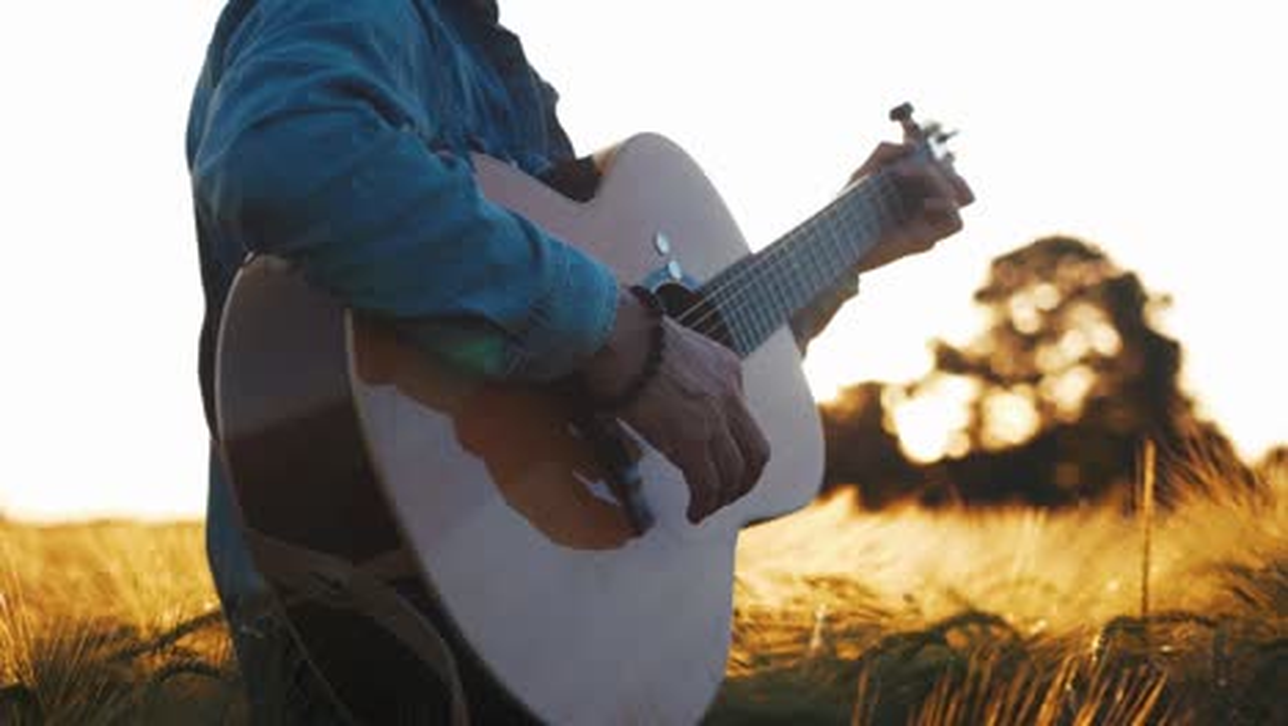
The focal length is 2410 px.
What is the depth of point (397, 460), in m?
2.111
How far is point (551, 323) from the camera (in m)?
2.166
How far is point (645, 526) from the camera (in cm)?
237.8
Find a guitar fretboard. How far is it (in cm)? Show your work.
Position in the image: (799, 265)
Opposite edges: (708, 334), (898, 191)
Span in the image = √((898 - 708)² + (334 - 191)²) = 238 px
Physical span ≈ 30.0 cm
Depth = focal length · physical span / span in the image = 2410 · 30.0 / 238 = 303.8 cm
